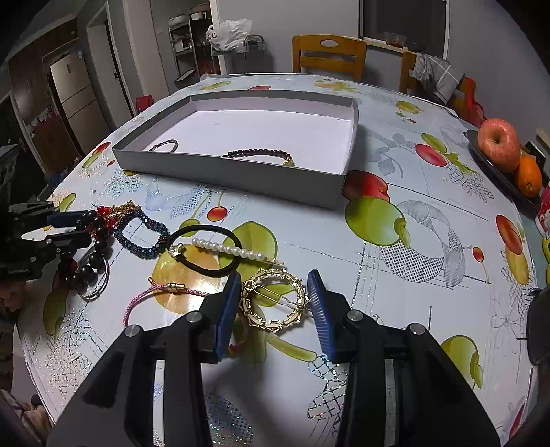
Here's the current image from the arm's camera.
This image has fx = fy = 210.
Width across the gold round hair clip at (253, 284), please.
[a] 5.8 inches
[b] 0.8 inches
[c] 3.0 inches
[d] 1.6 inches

[d] 1.6 inches

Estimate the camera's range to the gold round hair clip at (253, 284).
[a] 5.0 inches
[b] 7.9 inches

[a] 5.0 inches

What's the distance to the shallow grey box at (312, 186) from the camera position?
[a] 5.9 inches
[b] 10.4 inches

[a] 5.9 inches

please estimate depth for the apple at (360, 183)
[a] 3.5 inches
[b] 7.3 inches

[b] 7.3 inches

